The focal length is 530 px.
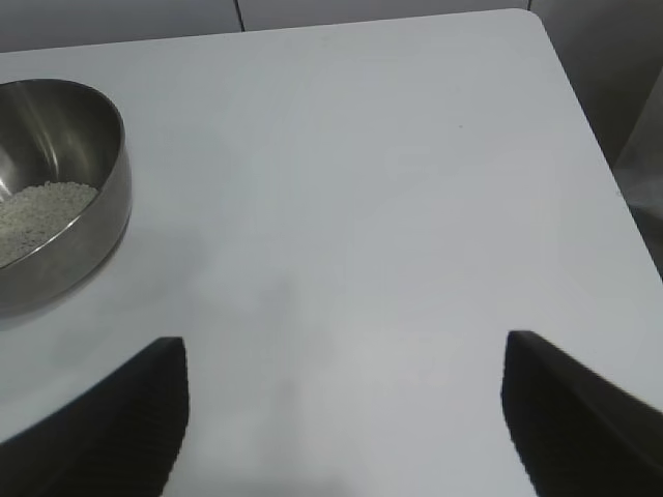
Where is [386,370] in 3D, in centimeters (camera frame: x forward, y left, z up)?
(35.9, -3.5, -9.0)

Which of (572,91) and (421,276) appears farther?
(572,91)

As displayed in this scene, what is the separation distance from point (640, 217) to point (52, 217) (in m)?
0.545

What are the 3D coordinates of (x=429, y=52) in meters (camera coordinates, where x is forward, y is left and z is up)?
(0.609, -0.108, 0.211)

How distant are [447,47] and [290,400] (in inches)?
17.67

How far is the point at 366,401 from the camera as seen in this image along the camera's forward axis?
0.345 metres

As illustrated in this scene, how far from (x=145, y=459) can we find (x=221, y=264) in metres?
0.327

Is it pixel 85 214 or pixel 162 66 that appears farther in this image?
pixel 162 66

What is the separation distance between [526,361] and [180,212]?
1.292 ft

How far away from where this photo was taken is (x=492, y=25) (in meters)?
0.641

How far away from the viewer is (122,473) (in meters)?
0.089

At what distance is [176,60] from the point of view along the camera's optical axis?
61.8 cm

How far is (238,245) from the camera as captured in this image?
0.433 metres

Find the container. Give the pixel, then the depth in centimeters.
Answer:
[61, 187], 48.3 centimeters

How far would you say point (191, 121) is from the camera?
54.3 cm

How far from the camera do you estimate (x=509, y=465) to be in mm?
317

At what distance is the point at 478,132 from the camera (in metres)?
0.515
